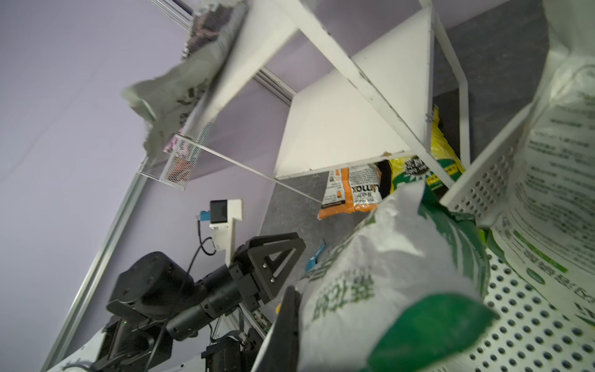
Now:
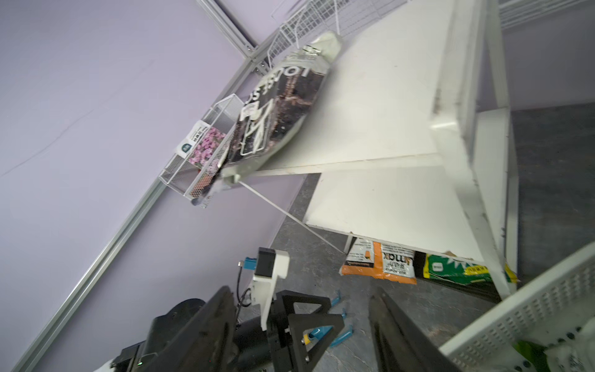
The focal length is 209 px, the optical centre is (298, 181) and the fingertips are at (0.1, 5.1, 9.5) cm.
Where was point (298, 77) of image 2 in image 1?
[208, 13]
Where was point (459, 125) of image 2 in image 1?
out of view
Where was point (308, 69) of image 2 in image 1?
[217, 5]
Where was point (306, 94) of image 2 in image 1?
[215, 26]
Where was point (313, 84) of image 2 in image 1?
[222, 16]
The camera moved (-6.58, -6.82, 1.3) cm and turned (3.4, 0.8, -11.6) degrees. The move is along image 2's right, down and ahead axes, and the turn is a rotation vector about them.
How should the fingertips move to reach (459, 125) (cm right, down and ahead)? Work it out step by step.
Match in image 1: out of view, so can't triangulate
Depth ≈ 9.2 cm
Right of the camera ≈ 7.1 cm
Down from the camera ≈ -2.3 cm
From the fingertips = (right, down, depth) − fingertips = (7.1, -2.3, 9.2) − (0.1, 5.1, 9.5) = (7.0, -7.4, -0.3) cm
Between the fingers? no
